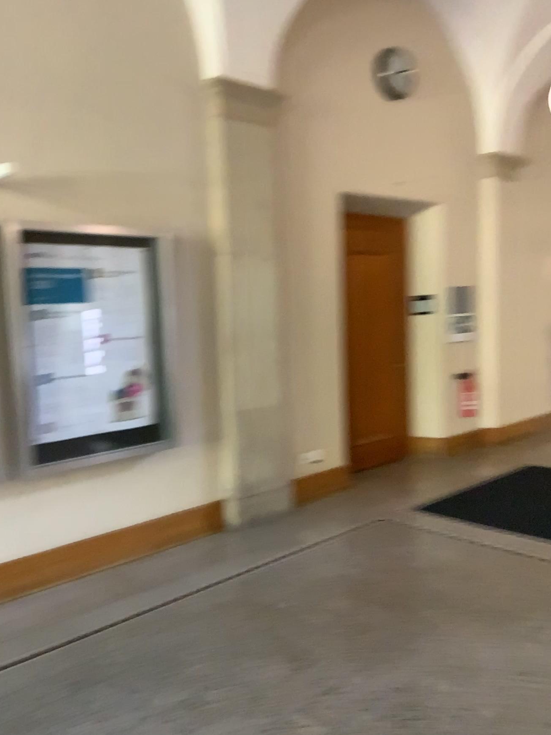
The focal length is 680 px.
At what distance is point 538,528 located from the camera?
4.80m

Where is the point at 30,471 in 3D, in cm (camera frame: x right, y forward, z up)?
(-149, 408, -63)

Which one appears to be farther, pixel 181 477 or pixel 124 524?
pixel 181 477

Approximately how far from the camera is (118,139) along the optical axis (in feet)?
14.8

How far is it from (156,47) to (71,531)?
3315mm

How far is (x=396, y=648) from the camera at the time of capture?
326 cm

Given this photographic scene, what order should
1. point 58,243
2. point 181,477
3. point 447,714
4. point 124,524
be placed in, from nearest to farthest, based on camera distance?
point 447,714
point 58,243
point 124,524
point 181,477

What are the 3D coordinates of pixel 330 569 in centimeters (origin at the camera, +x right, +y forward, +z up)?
(34, 426, -127)

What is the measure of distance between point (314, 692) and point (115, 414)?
2.27m

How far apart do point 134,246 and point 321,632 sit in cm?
273

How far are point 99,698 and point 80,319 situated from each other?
2252 millimetres

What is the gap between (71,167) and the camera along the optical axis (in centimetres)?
426

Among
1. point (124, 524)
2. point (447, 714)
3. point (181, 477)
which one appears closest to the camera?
point (447, 714)

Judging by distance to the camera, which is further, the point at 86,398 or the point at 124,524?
the point at 124,524

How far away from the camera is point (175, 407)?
4.90 metres

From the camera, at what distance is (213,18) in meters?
4.90

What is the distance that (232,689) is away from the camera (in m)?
2.95

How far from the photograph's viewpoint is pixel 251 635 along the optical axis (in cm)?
342

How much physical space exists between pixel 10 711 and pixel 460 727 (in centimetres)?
184

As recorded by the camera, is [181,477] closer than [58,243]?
No

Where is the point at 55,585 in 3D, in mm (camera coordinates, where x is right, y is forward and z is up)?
(-1365, 4176, -1348)

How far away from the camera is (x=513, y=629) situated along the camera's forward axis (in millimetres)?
3414

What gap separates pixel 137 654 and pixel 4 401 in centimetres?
164
